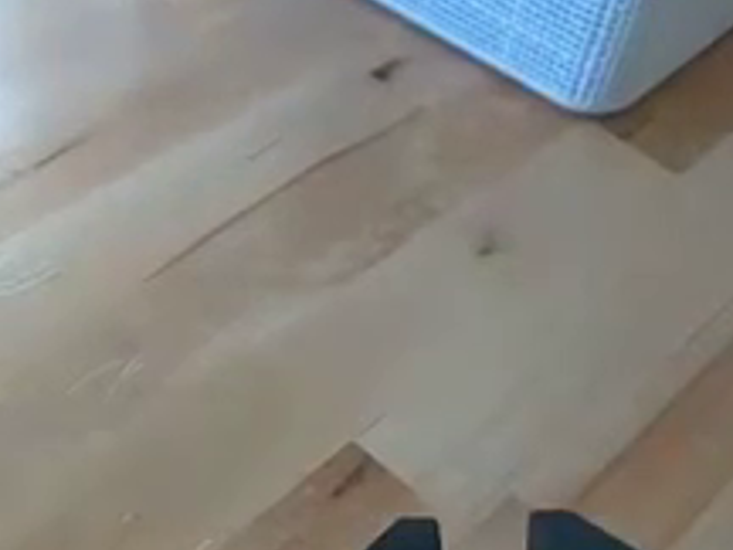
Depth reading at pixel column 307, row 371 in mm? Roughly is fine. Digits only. 342
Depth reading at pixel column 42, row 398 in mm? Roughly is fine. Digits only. 324
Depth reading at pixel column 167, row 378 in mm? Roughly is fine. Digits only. 334
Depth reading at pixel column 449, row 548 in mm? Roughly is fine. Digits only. 303
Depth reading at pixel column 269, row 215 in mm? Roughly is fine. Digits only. 387
